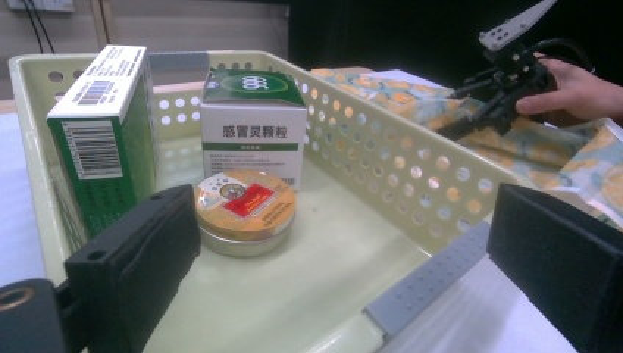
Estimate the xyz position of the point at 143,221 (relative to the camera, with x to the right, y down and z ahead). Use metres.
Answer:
(-0.037, 0.010, 0.069)

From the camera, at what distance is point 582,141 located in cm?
37.0

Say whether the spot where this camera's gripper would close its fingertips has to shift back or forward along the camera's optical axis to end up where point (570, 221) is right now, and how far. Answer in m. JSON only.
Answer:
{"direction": "back", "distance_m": 0.044}

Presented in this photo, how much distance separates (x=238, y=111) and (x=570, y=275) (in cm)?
20.0

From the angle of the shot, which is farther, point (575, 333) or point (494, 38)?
point (494, 38)

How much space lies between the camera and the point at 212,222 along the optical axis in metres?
0.20

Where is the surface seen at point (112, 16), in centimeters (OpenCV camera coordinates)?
(-77.8, -62.4, 123.4)

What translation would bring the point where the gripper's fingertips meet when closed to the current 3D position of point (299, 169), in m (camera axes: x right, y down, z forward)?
(-0.020, -0.013, 0.147)

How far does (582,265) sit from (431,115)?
40.1 centimetres

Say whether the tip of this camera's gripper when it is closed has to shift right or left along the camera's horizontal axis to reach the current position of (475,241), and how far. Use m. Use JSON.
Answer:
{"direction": "right", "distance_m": 0.055}

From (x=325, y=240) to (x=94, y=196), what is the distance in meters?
0.14

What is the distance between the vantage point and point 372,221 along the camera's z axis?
25.6cm

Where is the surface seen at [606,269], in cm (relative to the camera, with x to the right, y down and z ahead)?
(5.7, 1.8, 6.1)

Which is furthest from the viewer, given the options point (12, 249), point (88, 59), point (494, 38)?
point (494, 38)

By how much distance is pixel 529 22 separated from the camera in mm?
331

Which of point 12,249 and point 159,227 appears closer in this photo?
point 159,227

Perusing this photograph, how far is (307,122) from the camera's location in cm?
30.8

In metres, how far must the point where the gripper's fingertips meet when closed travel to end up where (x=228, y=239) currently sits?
0.11

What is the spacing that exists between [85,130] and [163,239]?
0.347 feet

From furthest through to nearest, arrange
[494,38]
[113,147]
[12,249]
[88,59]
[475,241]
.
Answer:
1. [494,38]
2. [88,59]
3. [12,249]
4. [113,147]
5. [475,241]

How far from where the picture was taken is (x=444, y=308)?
199 mm

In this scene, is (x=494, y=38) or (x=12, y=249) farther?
(x=494, y=38)

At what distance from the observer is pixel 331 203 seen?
0.27 meters

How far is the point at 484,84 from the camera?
412 mm

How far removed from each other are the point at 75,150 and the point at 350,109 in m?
0.19

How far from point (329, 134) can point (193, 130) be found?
0.14 meters

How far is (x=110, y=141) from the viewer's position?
15.2 cm
